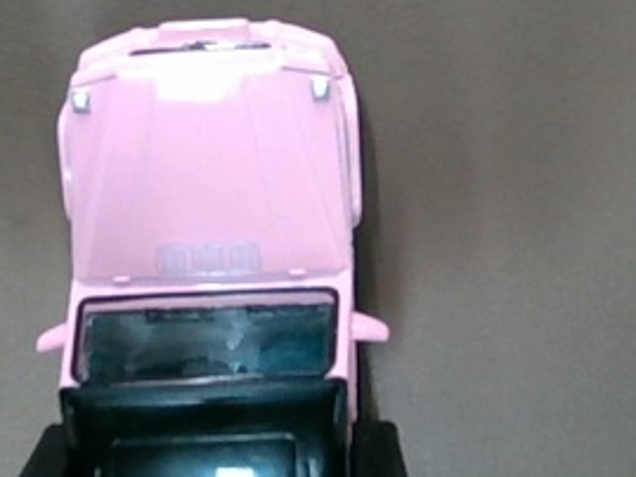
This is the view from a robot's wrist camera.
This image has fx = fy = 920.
the jeep located at 213,199 depth (from camera) (cm)	14.5
estimated depth of the point at 244,100 (cm)	14.3
the point at 105,12 camera range (cm)	16.4
the point at 587,428 camera depth (cm)	18.9
the point at 400,8 depth from viewpoint (cm)	16.5
the point at 17,225 camera depth (cm)	17.5
the point at 121,230 distance from lens (cm)	14.5
depth to the point at 180,171 (cm)	14.4
